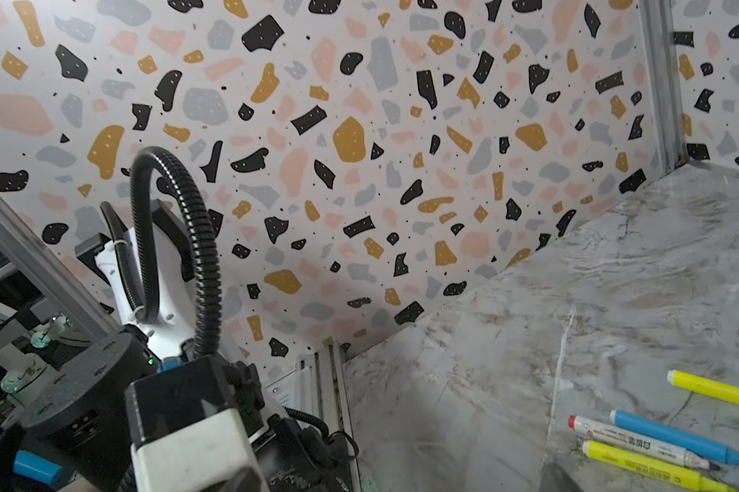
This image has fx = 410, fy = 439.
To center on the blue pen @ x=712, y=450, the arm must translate right.
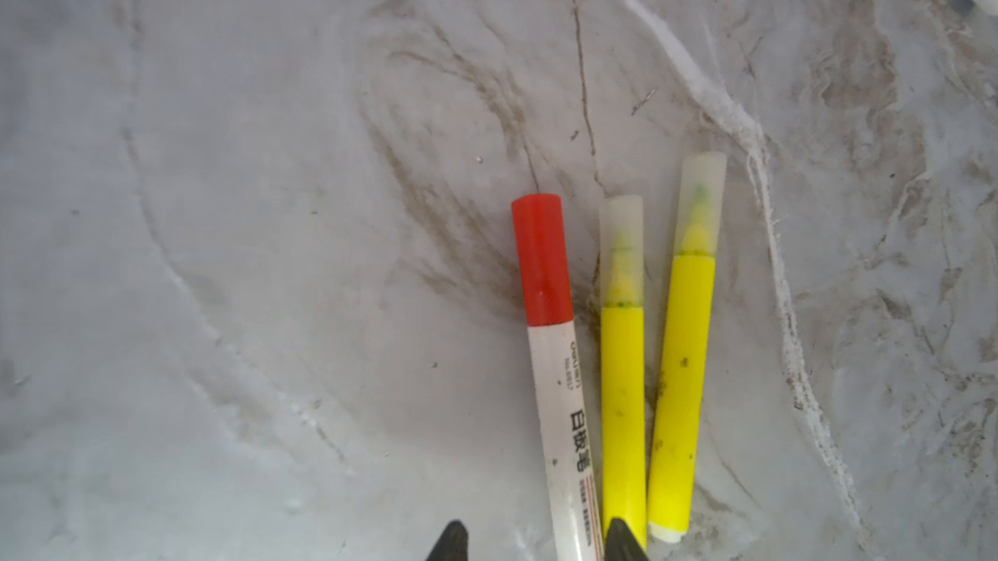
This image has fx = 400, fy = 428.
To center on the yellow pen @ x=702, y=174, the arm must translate right.
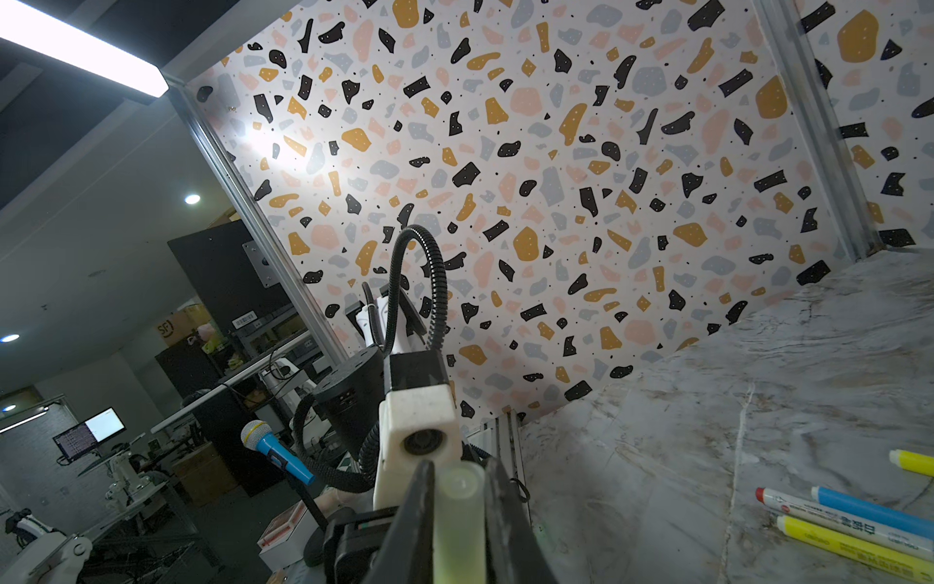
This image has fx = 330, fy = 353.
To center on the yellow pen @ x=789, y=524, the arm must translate right.
